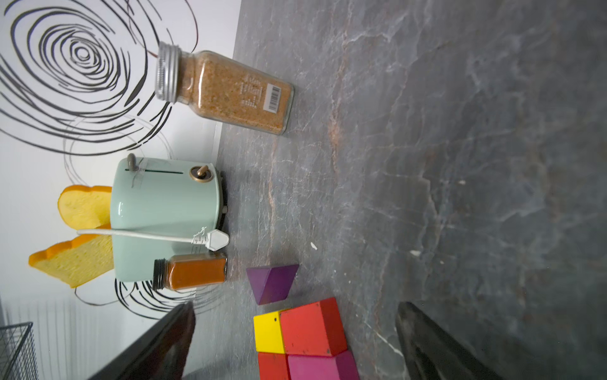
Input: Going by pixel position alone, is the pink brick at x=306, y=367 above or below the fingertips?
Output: below
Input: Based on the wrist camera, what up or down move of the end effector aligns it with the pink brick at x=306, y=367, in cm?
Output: down by 8.2
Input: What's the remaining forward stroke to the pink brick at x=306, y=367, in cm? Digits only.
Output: 1.8
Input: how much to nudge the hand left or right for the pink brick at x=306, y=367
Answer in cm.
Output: right by 0.6
